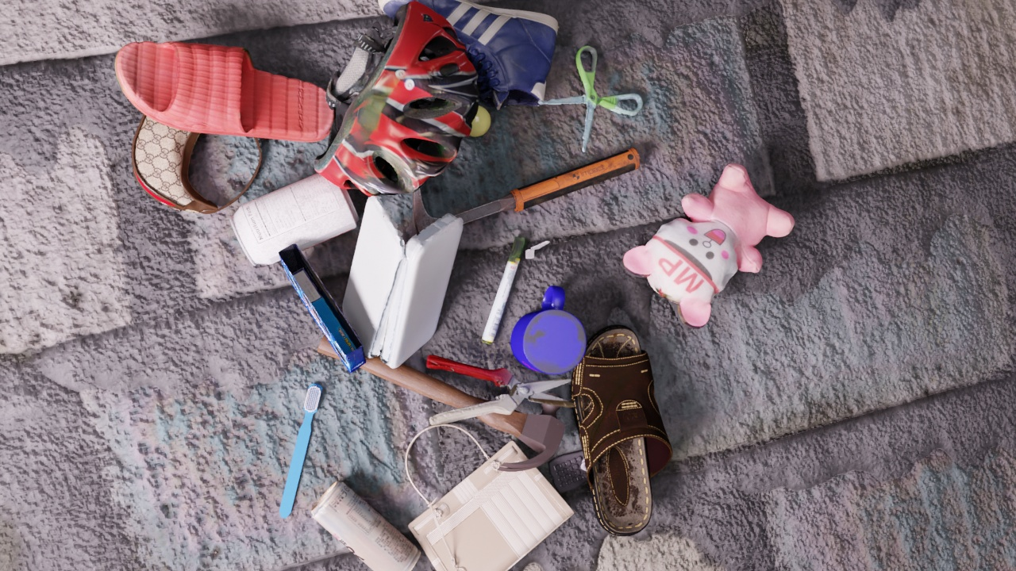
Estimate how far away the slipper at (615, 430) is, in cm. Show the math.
Edges: (604, 328), (643, 529)
Actual size across the line of sight ~ 26.1 cm
Apparent size = sqrt((643 - 604)**2 + (529 - 328)**2) = 205 px
Focal length ~ 730 px
Depth = focal length * actual size / apparent size = 730 * 26.1 / 205 = 92.9 cm
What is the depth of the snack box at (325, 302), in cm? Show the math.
Edges: (282, 249), (361, 366)
Actual size across the line of sight ~ 16.6 cm
Apparent size = sqrt((361 - 282)**2 + (366 - 249)**2) = 141 px
Depth = focal length * actual size / apparent size = 730 * 16.6 / 141 = 85.9 cm
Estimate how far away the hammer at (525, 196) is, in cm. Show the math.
Edges: (412, 210), (639, 167)
Actual size across the line of sight ~ 30.3 cm
Apparent size = sqrt((639 - 412)**2 + (210 - 167)**2) = 231 px
Depth = focal length * actual size / apparent size = 730 * 30.3 / 231 = 95.8 cm
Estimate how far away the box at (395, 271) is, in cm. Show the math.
Edges: (436, 219), (396, 367)
Actual size across the line of sight ~ 17.8 cm
Apparent size = sqrt((436 - 396)**2 + (367 - 219)**2) = 153 px
Depth = focal length * actual size / apparent size = 730 * 17.8 / 153 = 84.9 cm
